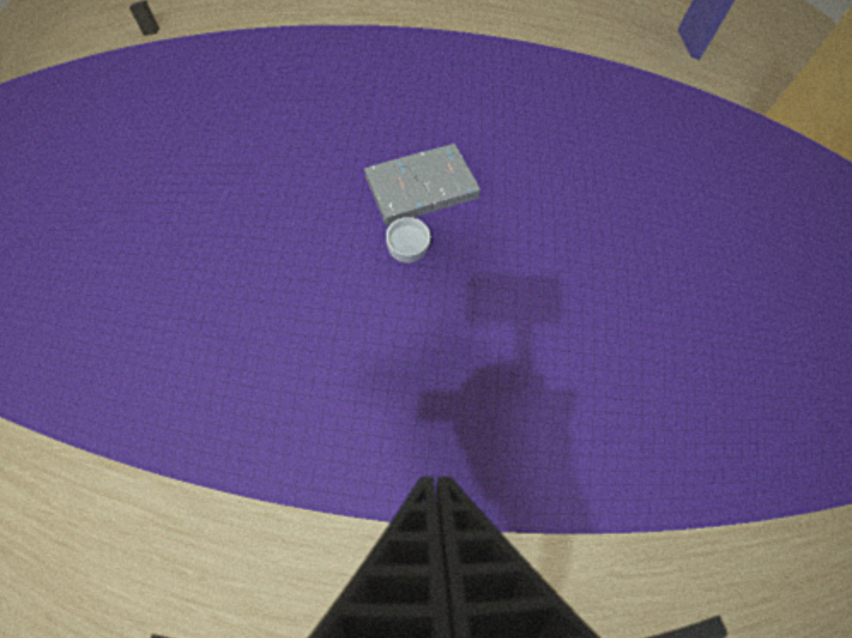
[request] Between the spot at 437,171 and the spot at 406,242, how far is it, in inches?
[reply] 3
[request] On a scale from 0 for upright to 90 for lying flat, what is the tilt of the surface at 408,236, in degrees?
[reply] 89
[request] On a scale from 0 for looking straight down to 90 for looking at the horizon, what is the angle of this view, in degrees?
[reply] 19
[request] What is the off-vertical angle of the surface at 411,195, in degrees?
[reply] 90
